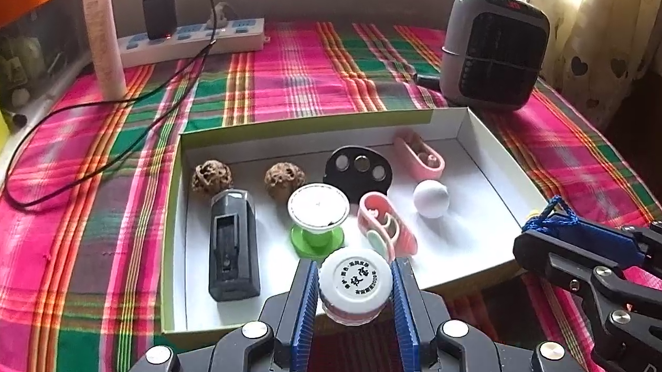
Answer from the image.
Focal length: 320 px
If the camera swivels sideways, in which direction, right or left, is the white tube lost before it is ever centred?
right
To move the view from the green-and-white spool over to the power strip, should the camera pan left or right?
left
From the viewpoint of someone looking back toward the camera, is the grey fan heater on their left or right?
left
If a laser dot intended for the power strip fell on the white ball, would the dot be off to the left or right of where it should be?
right
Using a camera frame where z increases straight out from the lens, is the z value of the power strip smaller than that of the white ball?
no
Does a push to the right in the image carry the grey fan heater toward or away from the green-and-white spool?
away from
